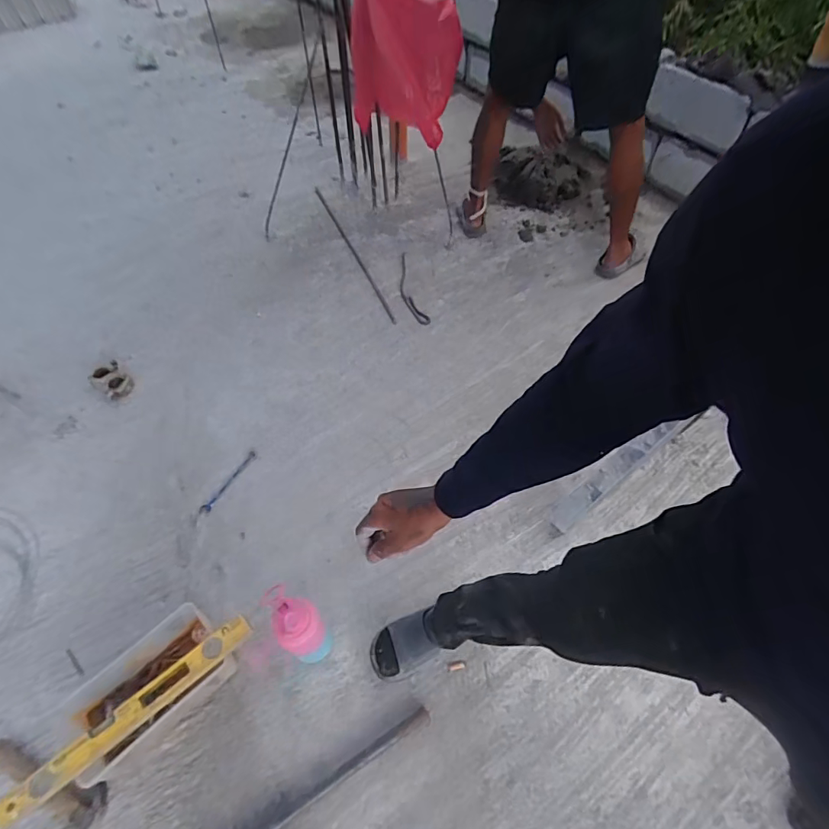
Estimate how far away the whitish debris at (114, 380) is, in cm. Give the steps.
Opposite edges: (98, 366), (127, 396)
Real span across the view: about 12.2 cm
Span in the image = sqrt((127 - 98)^2 + (396 - 366)^2) = 42 px
Focal length: about 480 px
Depth = focal length * real span / span in the image = 480 * 12.2 / 42 = 139.4 cm
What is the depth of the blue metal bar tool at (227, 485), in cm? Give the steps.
Opposite edges: (256, 451), (200, 514)
Real span across the view: about 22.3 cm
Span in the image = sqrt((256 - 200)^2 + (514 - 451)^2) = 84 px
Depth = focal length * real span / span in the image = 480 * 22.3 / 84 = 127.4 cm
